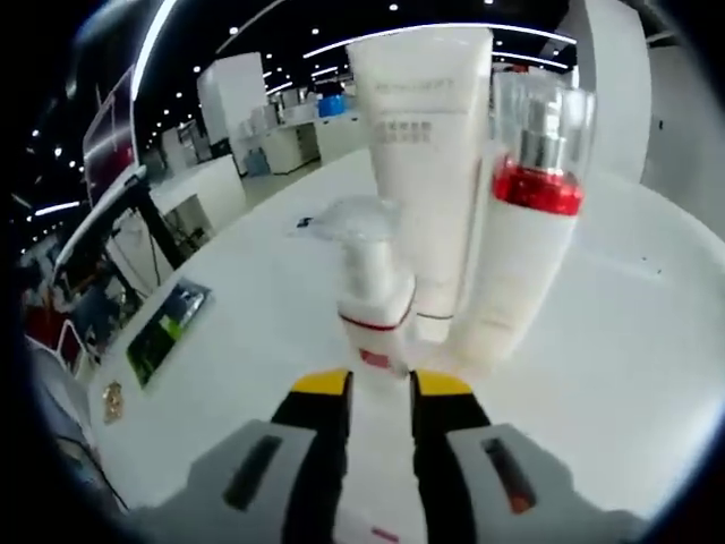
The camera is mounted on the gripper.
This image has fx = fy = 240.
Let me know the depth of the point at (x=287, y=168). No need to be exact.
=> Seen from the camera, the point at (x=287, y=168) lies at a depth of 323 centimetres.
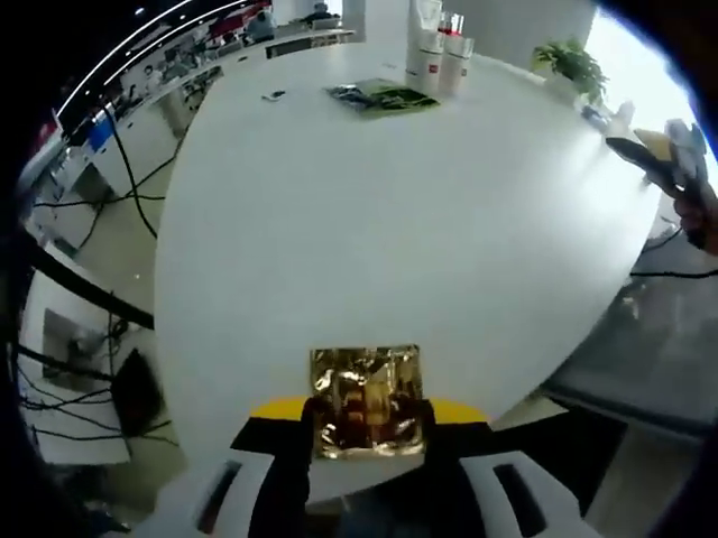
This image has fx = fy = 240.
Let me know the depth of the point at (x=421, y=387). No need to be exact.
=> Seen from the camera, the point at (x=421, y=387) lies at a depth of 12 centimetres.
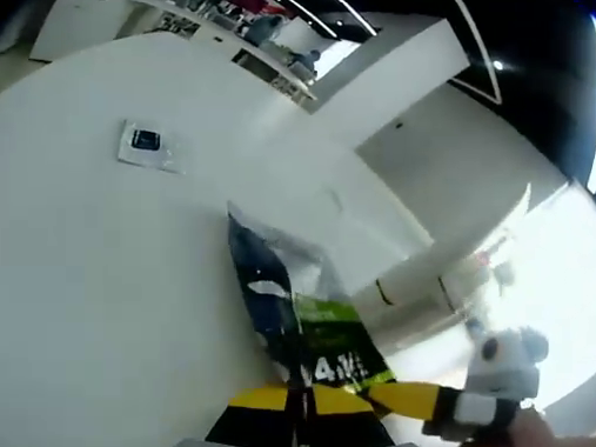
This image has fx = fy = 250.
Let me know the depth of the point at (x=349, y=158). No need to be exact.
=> Seen from the camera, the point at (x=349, y=158) lies at a depth of 79 centimetres.
